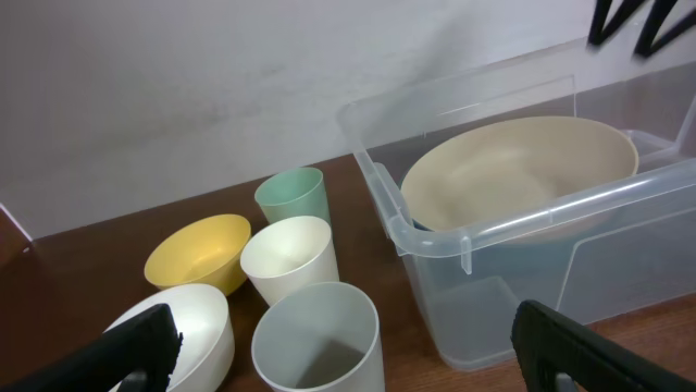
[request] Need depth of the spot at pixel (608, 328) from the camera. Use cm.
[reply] 25
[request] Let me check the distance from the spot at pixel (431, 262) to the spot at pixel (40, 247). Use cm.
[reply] 71
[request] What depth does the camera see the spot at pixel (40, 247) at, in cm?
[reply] 60
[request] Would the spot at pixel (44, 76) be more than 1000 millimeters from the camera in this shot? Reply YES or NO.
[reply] NO
